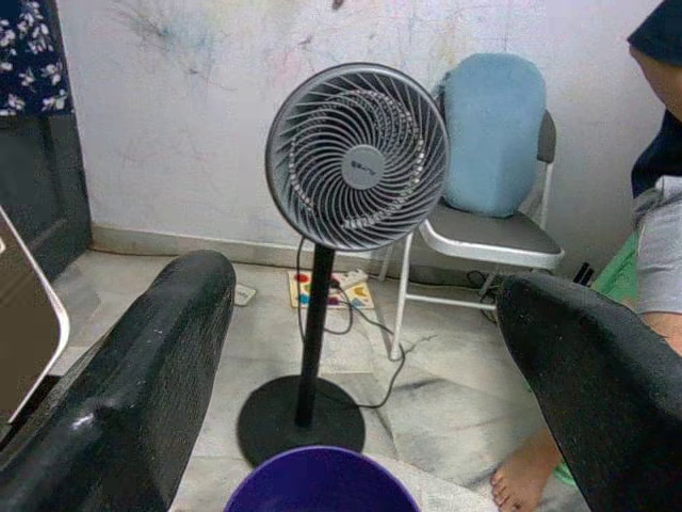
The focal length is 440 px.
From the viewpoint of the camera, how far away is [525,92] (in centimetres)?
118.9

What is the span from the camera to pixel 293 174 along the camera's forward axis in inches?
23.23

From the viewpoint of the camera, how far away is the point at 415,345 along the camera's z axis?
50.35 inches

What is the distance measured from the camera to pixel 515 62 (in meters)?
1.187

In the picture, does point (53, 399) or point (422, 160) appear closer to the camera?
point (53, 399)

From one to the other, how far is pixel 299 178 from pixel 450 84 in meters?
0.799

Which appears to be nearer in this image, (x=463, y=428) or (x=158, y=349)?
(x=158, y=349)

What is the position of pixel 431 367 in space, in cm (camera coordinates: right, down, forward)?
(24.3, 30.8, 121.0)

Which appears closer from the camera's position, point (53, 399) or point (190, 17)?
point (53, 399)

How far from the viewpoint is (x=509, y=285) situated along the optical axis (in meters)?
0.102

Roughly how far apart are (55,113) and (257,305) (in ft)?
2.358

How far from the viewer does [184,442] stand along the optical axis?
77 millimetres

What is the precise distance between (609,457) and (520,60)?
1336 mm

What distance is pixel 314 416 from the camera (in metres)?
0.992

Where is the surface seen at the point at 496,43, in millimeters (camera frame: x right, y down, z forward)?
(436, -613, 1232)

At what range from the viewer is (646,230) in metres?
0.788

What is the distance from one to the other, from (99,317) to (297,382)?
58.4cm

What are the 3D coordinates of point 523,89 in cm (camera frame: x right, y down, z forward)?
(49.6, -46.4, 118.8)

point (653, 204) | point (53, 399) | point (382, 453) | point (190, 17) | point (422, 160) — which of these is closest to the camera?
point (53, 399)

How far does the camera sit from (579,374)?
0.245 feet

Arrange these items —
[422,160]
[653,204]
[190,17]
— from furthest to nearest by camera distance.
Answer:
[190,17] → [653,204] → [422,160]

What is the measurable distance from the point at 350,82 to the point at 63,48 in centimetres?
108.1
